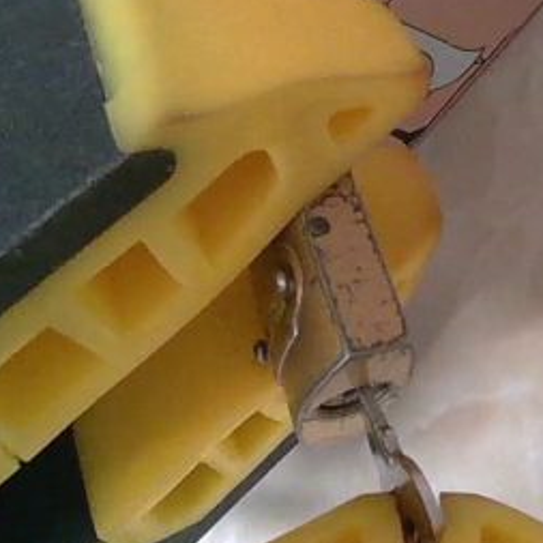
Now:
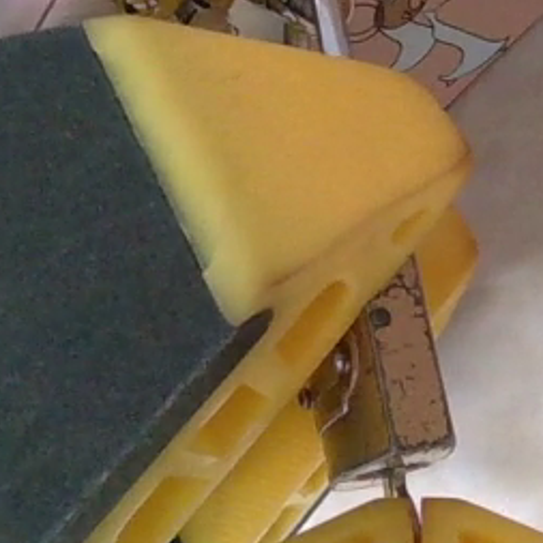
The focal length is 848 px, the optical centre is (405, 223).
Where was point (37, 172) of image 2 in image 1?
moved
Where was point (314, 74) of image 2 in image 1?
moved
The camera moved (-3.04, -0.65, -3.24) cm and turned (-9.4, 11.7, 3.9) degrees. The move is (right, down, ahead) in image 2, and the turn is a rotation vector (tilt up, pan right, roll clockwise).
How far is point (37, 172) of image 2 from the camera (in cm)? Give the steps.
Same point in image 1: it moved, so can't triangulate
Estimated depth ≈ 7.4 cm
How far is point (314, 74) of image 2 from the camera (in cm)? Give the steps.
Same point in image 1: it moved, so can't triangulate
Estimated depth ≈ 9.0 cm
